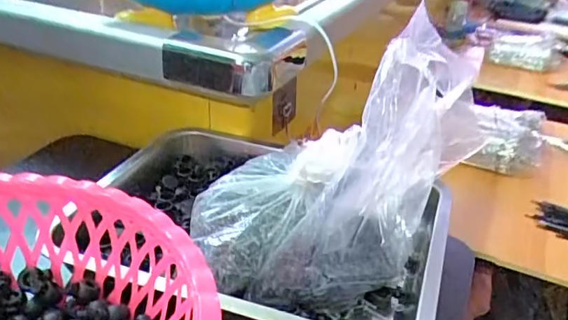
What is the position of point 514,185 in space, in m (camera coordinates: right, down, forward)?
(0.459, 0.051, 1.025)

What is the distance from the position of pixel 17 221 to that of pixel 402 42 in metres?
0.326

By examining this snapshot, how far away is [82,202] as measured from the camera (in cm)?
37.8

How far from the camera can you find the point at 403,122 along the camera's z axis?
0.418 meters

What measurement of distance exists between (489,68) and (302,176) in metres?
1.493

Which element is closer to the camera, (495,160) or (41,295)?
(41,295)

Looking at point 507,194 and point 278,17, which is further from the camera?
point 507,194

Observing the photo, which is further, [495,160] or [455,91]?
[495,160]

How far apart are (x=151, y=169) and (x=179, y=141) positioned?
0.071 metres

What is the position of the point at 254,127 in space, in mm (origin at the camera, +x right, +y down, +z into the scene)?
(-35, -39, 634)

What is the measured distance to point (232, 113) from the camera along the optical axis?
605 millimetres

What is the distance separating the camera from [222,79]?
1.864 feet

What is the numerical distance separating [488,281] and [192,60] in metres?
0.774

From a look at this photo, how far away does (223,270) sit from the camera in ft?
1.327

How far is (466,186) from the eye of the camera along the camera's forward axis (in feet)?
3.622

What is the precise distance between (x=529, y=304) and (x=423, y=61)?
1276 mm

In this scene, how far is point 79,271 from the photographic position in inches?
15.28

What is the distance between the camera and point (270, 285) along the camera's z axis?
1.306ft

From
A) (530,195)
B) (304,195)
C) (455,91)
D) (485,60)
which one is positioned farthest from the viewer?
(485,60)

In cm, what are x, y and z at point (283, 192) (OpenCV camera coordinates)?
(-0.1, 2.8, 44.4)

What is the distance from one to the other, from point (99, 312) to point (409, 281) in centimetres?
25.6

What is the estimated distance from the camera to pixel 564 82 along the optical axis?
5.476ft

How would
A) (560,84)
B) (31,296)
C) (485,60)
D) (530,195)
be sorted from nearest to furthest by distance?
1. (31,296)
2. (530,195)
3. (560,84)
4. (485,60)
